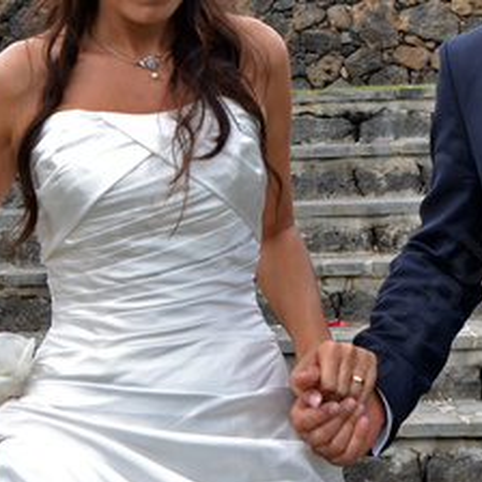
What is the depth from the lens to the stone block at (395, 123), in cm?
559.8
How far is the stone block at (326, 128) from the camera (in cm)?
563.7
